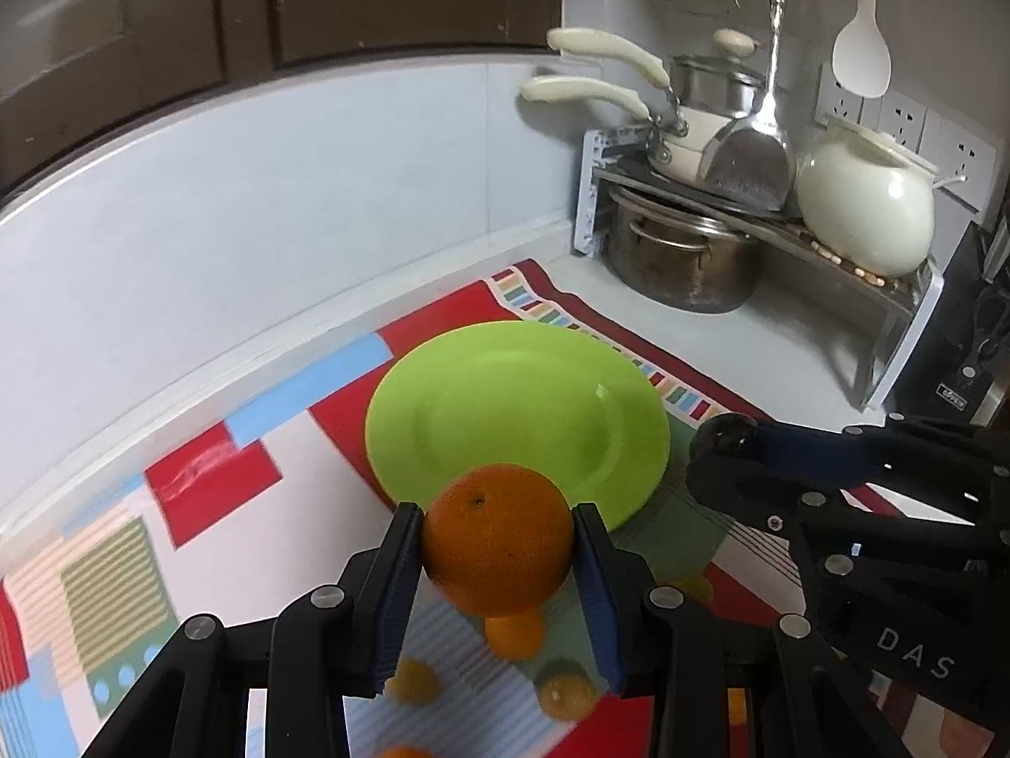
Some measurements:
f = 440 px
Sorting the image centre and the steel pot @ x=682, y=259 by x descending, which comes first, the object or the centre?
Answer: the object
Which one is the better candidate to be covered up by placing the other over it, the steel pot @ x=682, y=259 or the orange @ x=498, y=538?
Answer: the orange
Moving the steel pot @ x=682, y=259 away from the photo's centre by pulling: which side is the puller on, left or right?
Answer: right
